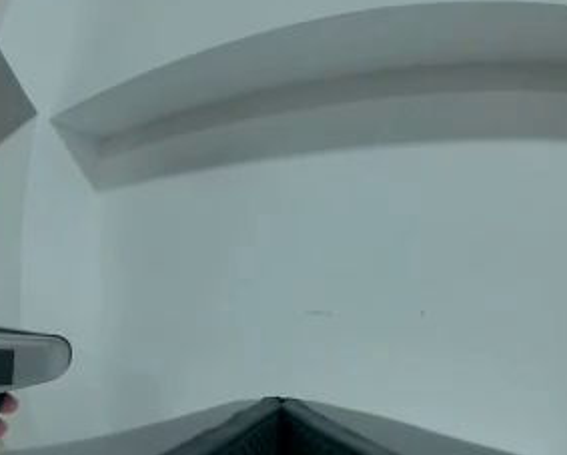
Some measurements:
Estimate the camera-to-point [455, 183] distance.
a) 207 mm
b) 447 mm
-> b)
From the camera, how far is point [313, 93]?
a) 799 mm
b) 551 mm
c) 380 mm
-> b)
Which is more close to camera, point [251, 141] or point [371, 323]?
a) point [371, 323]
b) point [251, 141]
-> a)
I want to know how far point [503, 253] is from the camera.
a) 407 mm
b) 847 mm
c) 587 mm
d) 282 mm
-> a)
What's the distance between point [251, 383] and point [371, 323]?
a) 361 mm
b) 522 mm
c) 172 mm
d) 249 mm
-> d)
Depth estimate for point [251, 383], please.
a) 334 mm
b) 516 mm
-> b)
